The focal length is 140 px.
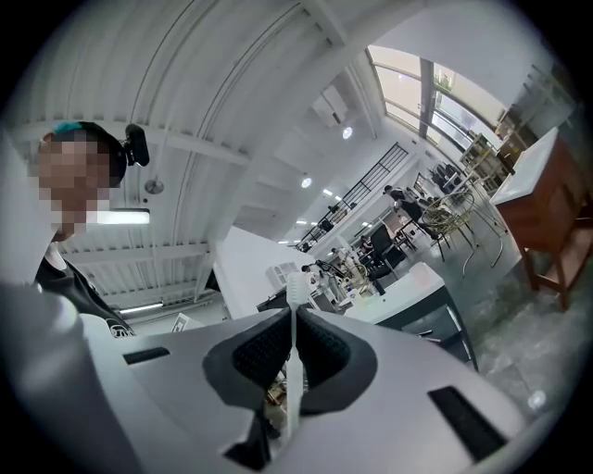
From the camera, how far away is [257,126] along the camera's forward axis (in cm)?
134.7

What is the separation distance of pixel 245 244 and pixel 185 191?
2.30 metres

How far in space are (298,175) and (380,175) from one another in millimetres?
3844

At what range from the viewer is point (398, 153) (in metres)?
4.84

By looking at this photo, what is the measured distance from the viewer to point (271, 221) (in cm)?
794.2

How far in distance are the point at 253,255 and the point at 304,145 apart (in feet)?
15.78

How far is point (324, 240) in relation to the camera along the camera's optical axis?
717.8cm

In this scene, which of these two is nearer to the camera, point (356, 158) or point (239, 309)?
point (239, 309)

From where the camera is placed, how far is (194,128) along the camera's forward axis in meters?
1.00

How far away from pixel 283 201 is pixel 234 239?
4338mm

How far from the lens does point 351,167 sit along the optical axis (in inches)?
251.45

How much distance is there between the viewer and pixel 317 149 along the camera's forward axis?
5.61 meters

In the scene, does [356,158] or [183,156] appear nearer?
[183,156]

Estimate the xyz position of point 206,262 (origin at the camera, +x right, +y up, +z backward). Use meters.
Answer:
(-1.799, -0.484, -2.483)

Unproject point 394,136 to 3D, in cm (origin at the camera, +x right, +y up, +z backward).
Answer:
(432.0, 450.1, -460.1)

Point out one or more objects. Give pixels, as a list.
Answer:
- white toothbrush [295, 285]

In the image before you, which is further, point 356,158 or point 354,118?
point 356,158

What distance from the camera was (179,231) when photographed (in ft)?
6.16
